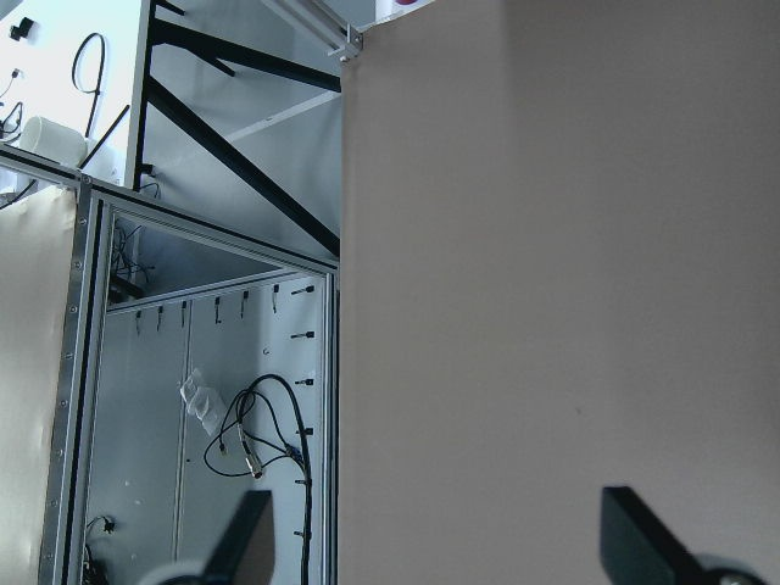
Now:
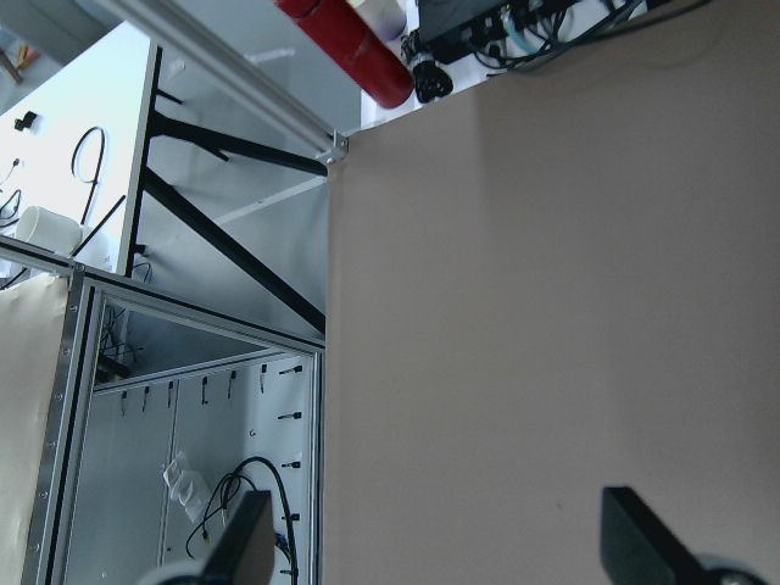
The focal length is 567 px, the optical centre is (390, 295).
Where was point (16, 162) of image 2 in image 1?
[15, 73]
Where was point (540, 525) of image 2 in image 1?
[557, 431]
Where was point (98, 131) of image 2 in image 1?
[97, 37]
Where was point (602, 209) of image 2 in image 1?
[636, 106]
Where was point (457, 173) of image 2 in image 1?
[480, 71]
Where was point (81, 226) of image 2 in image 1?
[85, 138]
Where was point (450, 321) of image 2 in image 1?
[469, 228]
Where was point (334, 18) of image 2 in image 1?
out of view
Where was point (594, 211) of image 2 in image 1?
[627, 109]
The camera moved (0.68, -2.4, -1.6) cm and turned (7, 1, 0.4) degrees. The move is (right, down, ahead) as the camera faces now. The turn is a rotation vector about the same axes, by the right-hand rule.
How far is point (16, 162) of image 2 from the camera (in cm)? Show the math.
Match in image 1: (15, 73)
Lens distortion: small
Corrected for the turn = (15, 73) rotated by (-7, -1, -0.4) degrees = (14, 150)
Shift in y = 150 - 162 = -12 px
Pixels from centre = 150 - 295 = -145 px
Depth = (focal length * move down - pixels from centre * move ahead) / shift = (567 * (-2.4) - (-145) * (-1.6)) / (-12) = (-1360.8 - 232) / (-12) = -1592.8 / (-12) = 132.7 cm
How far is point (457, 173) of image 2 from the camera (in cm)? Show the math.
Match in image 1: (480, 71)
Lens distortion: small
Corrected for the turn = (480, 71) rotated by (-7, -1, -0.4) degrees = (465, 148)
Shift in y = 148 - 173 = -25 px
Pixels from centre = 148 - 295 = -147 px
Depth = (focal length * move down - pixels from centre * move ahead) / shift = (567 * (-2.4) - (-147) * (-1.6)) / (-25) = (-1360.8 - 235.2) / (-25) = -1596 / (-25) = 63.8 cm
